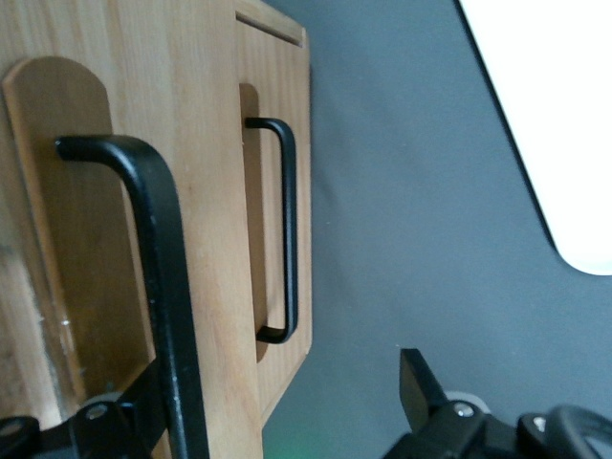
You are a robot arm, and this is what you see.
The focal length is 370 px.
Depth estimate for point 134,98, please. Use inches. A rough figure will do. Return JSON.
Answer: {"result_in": 6}
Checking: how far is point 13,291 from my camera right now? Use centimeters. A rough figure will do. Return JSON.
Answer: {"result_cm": 11}
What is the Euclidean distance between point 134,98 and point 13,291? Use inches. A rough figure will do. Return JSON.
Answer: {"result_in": 3}
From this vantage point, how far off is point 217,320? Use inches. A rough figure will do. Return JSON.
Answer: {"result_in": 8}
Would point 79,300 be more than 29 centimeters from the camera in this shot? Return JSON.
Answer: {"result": false}
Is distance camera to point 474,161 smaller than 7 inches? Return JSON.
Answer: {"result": false}
